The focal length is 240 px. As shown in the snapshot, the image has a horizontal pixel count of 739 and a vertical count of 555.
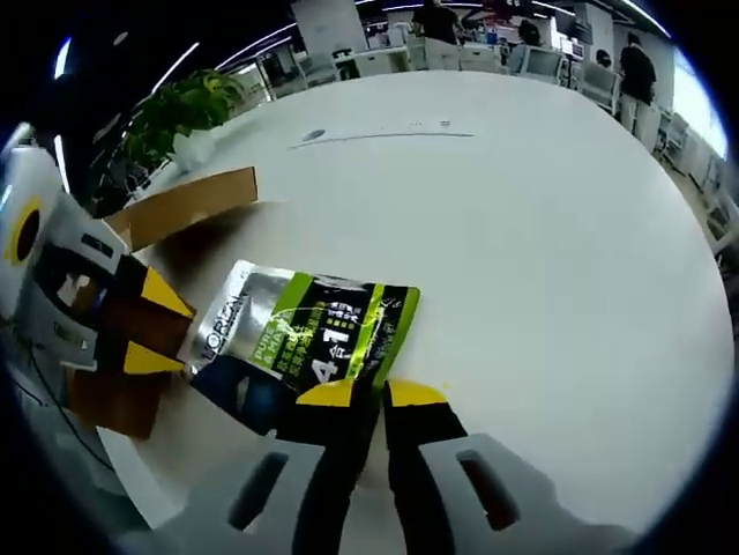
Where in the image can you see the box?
(179,208)

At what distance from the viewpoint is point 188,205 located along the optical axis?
15.9 centimetres

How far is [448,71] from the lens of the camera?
0.556m

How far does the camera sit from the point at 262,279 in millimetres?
186

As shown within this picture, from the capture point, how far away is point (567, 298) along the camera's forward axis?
12.1 cm

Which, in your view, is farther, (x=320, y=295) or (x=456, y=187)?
(x=456, y=187)

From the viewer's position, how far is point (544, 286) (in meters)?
0.131

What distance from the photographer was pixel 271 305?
0.549 ft

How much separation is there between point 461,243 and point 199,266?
266 mm

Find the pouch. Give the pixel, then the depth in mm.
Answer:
(303, 343), 145 mm

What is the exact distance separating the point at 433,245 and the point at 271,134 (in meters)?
0.475

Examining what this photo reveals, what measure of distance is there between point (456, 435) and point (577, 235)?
0.604 ft

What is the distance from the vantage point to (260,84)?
12.969 feet

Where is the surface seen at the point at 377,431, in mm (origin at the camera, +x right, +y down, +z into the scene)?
(4, 86, 112)

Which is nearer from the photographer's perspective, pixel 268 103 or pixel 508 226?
pixel 508 226

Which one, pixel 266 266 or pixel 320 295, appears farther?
pixel 266 266

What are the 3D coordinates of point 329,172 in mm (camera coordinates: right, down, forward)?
(-47, -116, 262)

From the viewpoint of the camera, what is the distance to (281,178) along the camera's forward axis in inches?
11.30

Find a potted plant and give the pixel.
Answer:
(173, 116)

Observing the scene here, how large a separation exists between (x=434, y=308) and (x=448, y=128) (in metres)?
0.262
